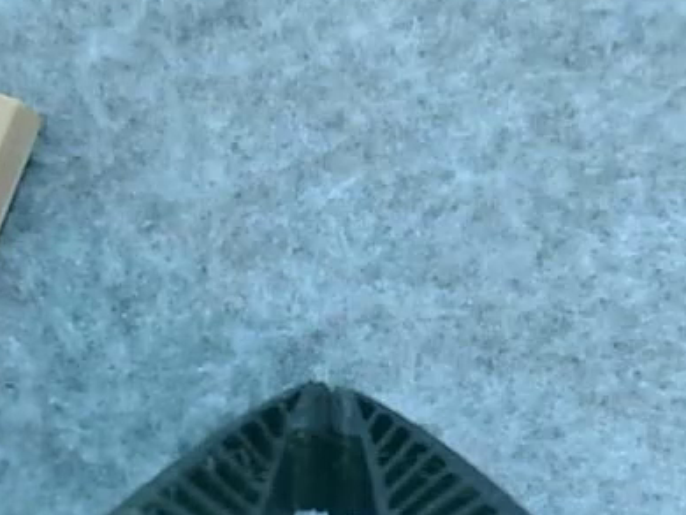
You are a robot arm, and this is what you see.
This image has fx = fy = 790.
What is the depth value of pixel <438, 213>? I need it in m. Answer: 0.143
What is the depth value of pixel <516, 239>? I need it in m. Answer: 0.140
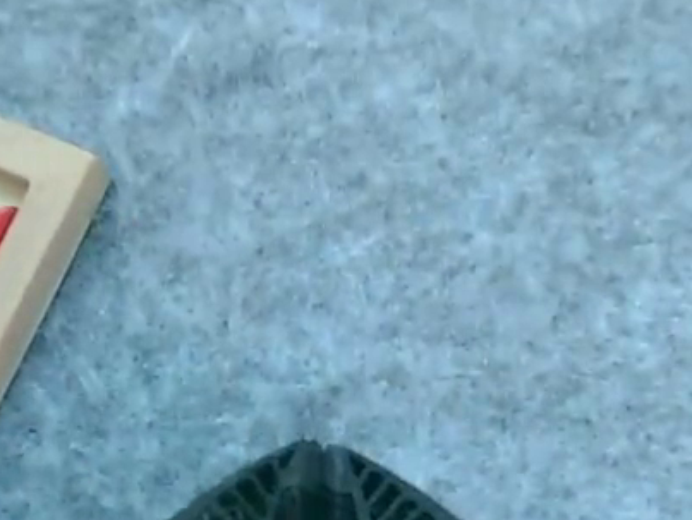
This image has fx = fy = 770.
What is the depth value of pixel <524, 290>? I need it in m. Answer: 0.140
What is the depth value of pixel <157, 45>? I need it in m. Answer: 0.165
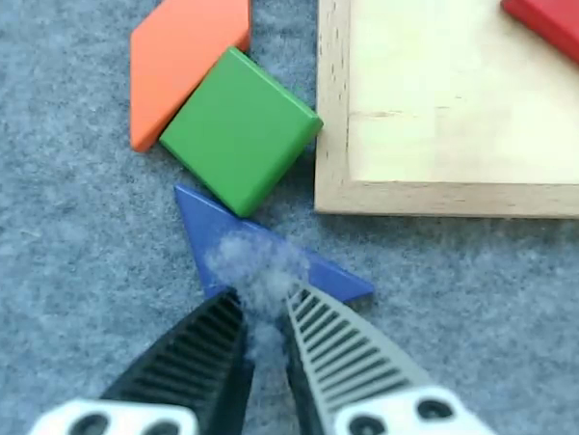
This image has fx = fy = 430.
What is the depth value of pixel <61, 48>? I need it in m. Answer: 0.137
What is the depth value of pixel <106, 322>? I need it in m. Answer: 0.131
